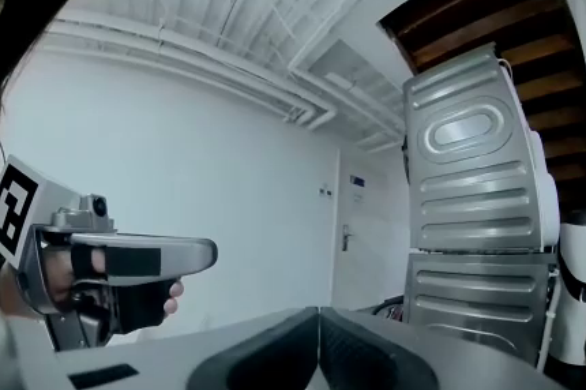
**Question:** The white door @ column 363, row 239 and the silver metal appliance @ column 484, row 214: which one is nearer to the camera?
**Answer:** the silver metal appliance

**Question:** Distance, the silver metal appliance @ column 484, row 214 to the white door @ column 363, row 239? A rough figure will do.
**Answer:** 2.07 metres

